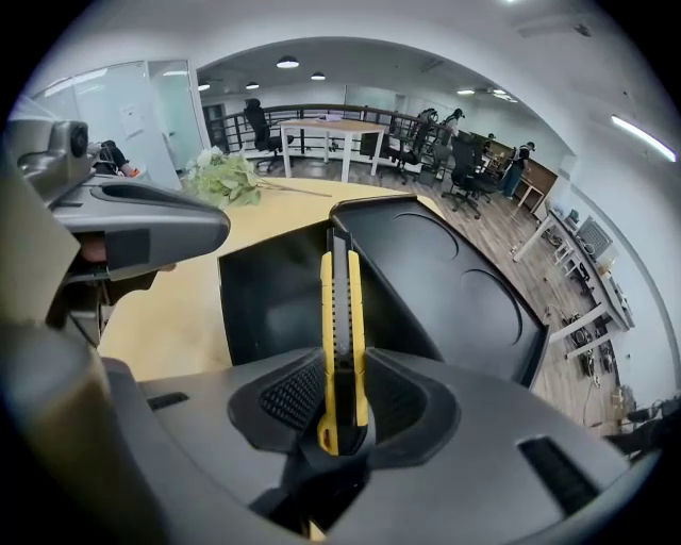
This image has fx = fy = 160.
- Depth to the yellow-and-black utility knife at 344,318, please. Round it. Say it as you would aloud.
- four inches
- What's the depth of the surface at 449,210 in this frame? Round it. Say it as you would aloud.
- seventy-one inches
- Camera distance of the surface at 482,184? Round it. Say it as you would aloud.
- sixty-one inches
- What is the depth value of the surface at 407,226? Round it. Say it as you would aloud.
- six inches
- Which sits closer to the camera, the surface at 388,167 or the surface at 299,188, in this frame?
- the surface at 299,188
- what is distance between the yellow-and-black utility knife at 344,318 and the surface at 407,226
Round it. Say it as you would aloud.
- five inches
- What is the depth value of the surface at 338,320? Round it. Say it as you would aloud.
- four inches
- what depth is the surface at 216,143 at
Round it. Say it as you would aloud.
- eighty-seven inches
